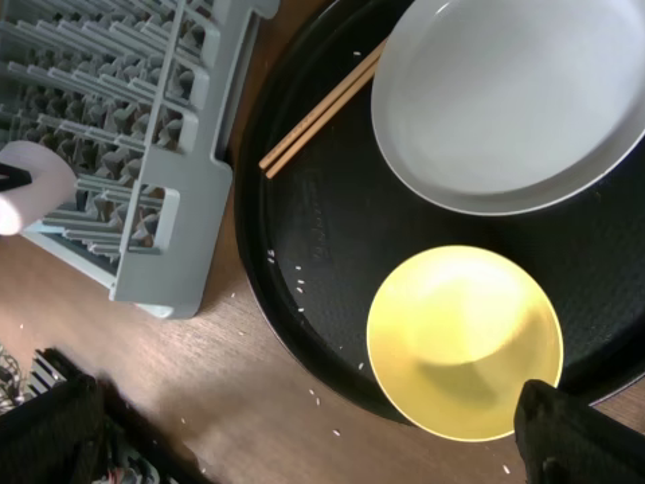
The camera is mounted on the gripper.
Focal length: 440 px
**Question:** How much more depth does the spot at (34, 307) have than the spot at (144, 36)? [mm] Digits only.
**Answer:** 153

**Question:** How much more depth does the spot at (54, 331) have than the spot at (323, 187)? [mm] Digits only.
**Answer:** 216

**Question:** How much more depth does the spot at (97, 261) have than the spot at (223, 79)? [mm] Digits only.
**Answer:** 108

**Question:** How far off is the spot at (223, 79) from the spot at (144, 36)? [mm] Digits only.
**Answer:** 154

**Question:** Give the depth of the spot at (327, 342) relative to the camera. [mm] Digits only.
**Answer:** 376

